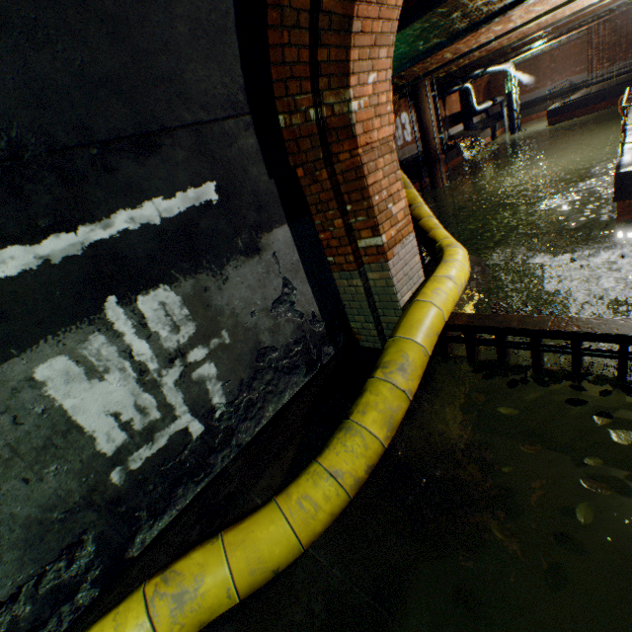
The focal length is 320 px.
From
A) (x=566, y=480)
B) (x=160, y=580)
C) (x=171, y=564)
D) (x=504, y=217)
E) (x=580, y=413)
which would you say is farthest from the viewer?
(x=504, y=217)

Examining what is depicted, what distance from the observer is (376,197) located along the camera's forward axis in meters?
3.02

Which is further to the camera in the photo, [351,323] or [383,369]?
[351,323]

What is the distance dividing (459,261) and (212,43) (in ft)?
10.6

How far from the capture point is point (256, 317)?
2924 millimetres

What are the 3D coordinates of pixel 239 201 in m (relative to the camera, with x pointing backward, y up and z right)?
(-2.70, 0.98, -0.65)

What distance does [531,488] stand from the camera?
7.98ft

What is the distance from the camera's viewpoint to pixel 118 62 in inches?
73.1

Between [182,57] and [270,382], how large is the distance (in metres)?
2.60

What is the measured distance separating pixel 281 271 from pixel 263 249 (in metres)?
0.30

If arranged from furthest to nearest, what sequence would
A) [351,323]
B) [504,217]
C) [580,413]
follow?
1. [504,217]
2. [351,323]
3. [580,413]

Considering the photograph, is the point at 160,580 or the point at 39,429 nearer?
the point at 39,429

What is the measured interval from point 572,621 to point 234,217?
3.45 meters

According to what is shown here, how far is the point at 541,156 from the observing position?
112 feet

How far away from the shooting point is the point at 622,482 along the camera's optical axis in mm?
2264

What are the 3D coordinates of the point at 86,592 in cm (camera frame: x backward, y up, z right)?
(-207, -181, -151)

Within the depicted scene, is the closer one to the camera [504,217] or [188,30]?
[188,30]

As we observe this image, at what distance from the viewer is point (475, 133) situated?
27.3 metres

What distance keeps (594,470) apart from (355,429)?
1.81 meters

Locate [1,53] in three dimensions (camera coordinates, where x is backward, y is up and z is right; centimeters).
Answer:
(-150, 124, -149)

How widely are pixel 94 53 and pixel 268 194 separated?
56.7 inches

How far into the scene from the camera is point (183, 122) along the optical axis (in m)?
2.25

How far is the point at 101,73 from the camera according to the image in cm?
181
